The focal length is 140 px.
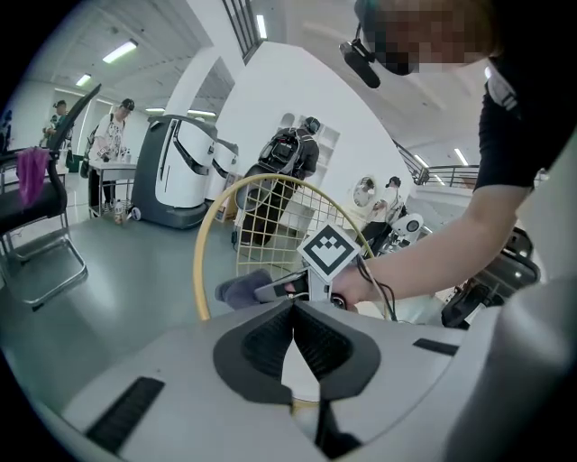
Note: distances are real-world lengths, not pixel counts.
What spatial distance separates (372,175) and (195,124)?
2.590 m

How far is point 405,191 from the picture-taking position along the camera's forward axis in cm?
222.6

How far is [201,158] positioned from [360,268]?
4.873ft

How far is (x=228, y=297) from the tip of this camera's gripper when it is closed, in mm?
193

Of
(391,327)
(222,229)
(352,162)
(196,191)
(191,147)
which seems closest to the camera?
(391,327)

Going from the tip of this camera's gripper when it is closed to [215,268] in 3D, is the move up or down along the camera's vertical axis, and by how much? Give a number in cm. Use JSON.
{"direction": "down", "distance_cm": 23.0}

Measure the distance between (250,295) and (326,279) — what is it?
15.1cm

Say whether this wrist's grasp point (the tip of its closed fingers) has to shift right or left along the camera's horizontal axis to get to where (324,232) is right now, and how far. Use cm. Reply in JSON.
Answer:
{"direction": "right", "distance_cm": 4.1}

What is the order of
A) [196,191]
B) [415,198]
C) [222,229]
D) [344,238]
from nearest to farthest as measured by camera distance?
[344,238] < [196,191] < [222,229] < [415,198]

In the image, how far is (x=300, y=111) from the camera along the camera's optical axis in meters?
1.737

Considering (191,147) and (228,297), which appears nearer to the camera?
(228,297)

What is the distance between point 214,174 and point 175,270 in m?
1.300

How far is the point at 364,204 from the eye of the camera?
2.239 metres

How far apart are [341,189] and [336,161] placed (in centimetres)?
47.5

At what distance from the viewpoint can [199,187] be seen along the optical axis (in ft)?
3.930

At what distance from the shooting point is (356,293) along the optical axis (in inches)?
7.64

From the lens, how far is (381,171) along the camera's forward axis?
2.073 meters

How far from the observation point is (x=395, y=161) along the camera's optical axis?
203.0 cm

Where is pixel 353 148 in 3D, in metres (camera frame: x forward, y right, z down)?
(1.928, 1.052, -1.405)

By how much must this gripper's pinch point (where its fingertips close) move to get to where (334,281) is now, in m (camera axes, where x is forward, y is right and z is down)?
(0.090, 0.060, 0.021)

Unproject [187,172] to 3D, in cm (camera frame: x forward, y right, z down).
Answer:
(98.8, -91.0, -53.8)

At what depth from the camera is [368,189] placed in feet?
7.071

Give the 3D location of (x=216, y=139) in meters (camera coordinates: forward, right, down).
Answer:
(1.231, -0.815, -1.042)

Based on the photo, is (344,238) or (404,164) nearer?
(344,238)

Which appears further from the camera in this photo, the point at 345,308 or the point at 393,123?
the point at 393,123

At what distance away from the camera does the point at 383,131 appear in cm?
186.3

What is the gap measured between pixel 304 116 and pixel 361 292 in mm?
2473
